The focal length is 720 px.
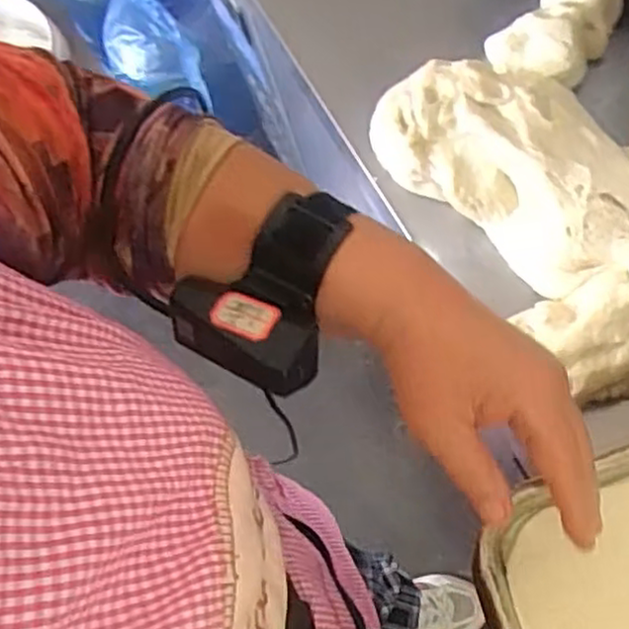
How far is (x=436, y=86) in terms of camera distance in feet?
1.965

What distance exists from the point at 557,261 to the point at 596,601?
26.8 cm

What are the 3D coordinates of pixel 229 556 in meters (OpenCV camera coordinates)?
(-0.027, 0.084, 0.249)

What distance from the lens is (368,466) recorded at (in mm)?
1303

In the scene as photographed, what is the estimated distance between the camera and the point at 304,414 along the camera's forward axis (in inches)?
53.59

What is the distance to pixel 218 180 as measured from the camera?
35.1cm

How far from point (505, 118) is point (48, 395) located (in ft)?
1.490

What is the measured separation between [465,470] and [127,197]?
0.199 m

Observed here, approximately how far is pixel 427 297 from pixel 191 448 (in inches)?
4.77

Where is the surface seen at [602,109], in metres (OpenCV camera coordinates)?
(0.256, -0.179, 0.611)

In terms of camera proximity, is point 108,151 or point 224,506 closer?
point 224,506

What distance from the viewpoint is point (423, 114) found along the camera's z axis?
0.599 metres

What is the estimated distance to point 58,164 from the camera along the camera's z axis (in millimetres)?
329

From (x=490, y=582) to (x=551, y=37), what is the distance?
474mm

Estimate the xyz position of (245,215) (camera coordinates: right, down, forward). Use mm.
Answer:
(-28, -44, 348)

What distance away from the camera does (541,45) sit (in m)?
0.615

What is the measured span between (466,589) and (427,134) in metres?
0.857

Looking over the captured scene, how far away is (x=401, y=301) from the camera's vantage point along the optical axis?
321 mm

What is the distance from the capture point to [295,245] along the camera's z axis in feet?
1.107
